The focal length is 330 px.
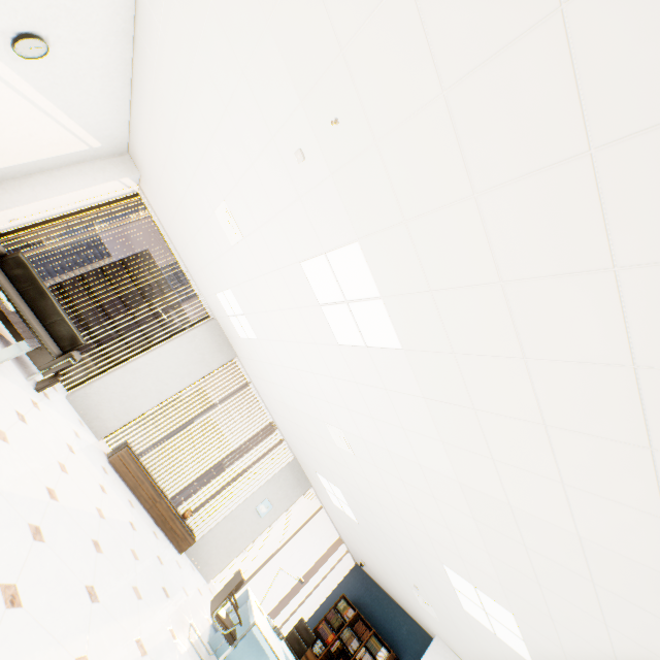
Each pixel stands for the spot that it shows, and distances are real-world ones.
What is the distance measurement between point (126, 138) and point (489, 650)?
988 centimetres

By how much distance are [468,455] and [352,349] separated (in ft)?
4.76

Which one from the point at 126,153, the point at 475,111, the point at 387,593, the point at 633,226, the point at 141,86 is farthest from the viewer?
the point at 387,593

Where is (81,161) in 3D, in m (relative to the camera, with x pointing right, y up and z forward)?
(-4.20, 2.86, 5.59)

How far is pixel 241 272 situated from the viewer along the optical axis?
476 cm

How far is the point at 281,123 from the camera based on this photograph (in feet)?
8.36

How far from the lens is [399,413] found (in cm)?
340

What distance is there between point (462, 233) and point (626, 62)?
0.88 m

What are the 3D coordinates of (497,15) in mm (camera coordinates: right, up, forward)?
(660, 1236, 1299)

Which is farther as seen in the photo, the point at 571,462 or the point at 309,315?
the point at 309,315

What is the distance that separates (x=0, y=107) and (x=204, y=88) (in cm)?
265

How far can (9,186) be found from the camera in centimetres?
516

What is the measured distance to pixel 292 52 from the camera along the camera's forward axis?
6.98 feet

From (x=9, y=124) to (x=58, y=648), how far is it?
541cm

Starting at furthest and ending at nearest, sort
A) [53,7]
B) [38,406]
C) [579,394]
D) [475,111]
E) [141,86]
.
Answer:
[38,406] > [141,86] > [53,7] > [579,394] > [475,111]

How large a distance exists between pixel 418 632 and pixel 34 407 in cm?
865

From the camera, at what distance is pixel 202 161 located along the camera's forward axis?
12.8 feet

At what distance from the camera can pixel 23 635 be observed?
195 cm

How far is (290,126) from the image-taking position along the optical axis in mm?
2488

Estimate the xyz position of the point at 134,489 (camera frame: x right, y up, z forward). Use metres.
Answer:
(-3.59, -2.92, 6.05)

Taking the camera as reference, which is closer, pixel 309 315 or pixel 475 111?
pixel 475 111

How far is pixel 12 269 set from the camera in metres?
5.00

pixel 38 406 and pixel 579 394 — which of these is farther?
pixel 38 406
